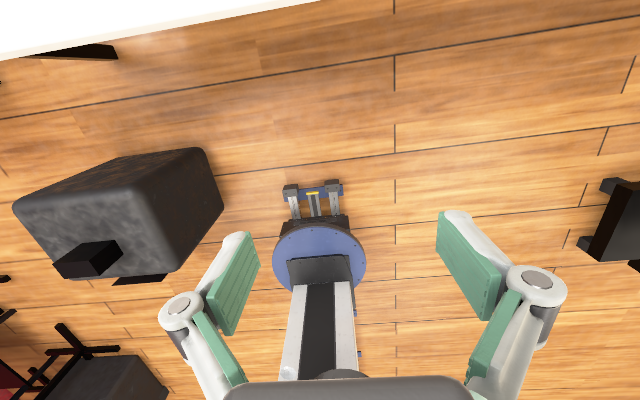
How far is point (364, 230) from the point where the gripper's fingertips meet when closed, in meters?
1.228

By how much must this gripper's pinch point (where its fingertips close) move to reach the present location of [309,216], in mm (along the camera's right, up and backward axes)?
(-67, -65, -1170)

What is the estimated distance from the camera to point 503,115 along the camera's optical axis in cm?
104.2

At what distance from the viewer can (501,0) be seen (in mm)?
869

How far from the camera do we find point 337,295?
1.093 m

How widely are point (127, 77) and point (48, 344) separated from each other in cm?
226.3

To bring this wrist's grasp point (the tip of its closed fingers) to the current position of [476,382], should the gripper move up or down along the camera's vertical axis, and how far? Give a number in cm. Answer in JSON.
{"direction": "down", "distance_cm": 2.6}

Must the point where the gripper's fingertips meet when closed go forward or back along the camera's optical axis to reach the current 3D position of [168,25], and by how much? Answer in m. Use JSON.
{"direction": "forward", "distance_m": 0.184}

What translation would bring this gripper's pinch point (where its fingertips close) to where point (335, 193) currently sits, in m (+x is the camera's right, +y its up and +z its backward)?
(0.062, 0.052, -1.059)

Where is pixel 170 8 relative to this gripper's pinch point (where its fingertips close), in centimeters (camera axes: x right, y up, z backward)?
(-18.6, 24.3, -15.5)

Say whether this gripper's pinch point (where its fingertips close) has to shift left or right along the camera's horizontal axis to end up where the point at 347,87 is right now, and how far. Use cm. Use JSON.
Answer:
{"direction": "right", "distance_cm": 9.9}

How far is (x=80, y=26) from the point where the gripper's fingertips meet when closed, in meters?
0.414

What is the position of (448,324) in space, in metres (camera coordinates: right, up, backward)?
(0.852, -0.825, -1.655)

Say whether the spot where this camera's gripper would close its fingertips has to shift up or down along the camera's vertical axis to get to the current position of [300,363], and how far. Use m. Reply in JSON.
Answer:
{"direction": "down", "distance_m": 0.540}

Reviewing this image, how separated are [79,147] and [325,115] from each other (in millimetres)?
1165

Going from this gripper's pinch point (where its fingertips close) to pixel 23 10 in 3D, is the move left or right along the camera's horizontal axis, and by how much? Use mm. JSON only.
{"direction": "left", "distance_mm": 363}

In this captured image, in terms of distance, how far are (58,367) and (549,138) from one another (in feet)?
12.158

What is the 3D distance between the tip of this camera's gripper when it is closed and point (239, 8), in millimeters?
314

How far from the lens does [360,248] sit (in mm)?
1090

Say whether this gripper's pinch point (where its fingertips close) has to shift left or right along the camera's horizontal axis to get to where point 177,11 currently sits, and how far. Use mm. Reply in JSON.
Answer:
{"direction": "left", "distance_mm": 179}
